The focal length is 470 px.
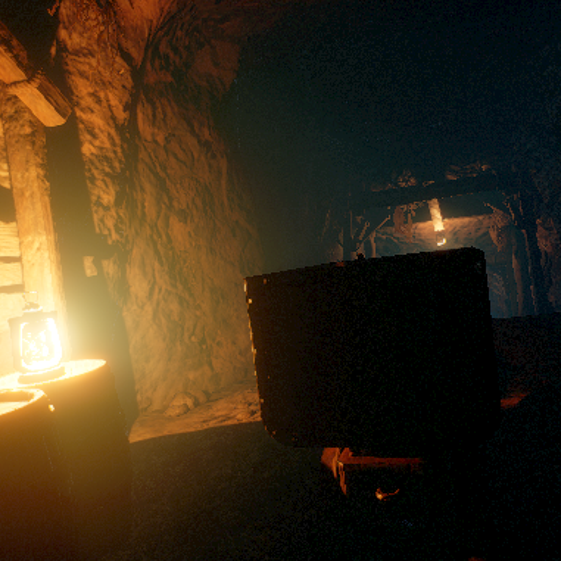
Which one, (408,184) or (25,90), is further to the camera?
(408,184)

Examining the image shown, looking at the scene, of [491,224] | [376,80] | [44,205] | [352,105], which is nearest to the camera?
[44,205]

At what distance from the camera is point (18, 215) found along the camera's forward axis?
332cm

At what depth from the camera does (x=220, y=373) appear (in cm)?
622

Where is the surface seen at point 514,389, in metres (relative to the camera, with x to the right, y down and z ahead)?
(2.24, 1.03, 4.32)

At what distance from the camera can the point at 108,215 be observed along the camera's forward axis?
452 centimetres

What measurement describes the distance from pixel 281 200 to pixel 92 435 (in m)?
6.69

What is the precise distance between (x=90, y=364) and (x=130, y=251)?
7.11 feet

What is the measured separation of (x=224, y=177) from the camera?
662cm

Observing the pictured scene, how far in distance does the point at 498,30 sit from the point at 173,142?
5.31 meters

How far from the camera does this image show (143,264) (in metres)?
5.30

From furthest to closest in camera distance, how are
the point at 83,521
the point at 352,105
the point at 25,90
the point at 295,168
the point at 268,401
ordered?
1. the point at 295,168
2. the point at 352,105
3. the point at 25,90
4. the point at 83,521
5. the point at 268,401

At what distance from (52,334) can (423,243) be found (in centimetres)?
1438

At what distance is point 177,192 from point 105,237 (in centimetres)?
144

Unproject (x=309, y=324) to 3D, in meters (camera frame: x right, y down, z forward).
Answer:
(0.14, 0.19, 2.06)

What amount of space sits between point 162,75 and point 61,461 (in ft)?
14.8

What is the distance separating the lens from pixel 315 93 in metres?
8.50

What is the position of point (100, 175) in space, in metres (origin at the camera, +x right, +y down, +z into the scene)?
(-1.61, -0.96, 4.43)

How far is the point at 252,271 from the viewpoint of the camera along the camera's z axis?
699 cm

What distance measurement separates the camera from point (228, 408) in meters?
5.22

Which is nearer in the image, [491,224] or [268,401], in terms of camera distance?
[268,401]

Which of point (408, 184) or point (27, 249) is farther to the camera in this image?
point (408, 184)

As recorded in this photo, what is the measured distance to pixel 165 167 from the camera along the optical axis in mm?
5597
